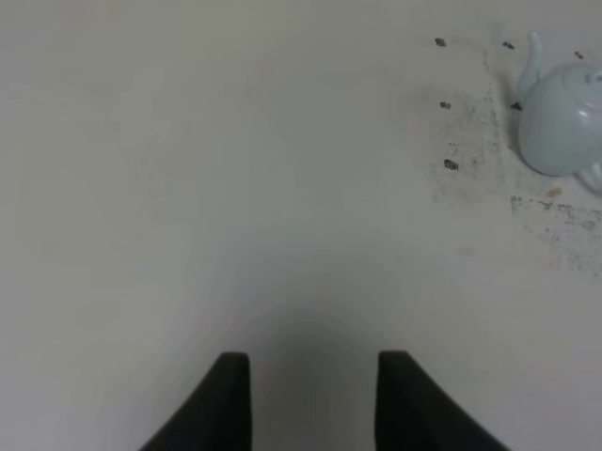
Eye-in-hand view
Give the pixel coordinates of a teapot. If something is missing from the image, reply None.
(563, 120)
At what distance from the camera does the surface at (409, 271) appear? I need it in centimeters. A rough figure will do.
39 centimetres
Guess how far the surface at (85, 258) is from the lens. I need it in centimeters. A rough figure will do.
35 centimetres
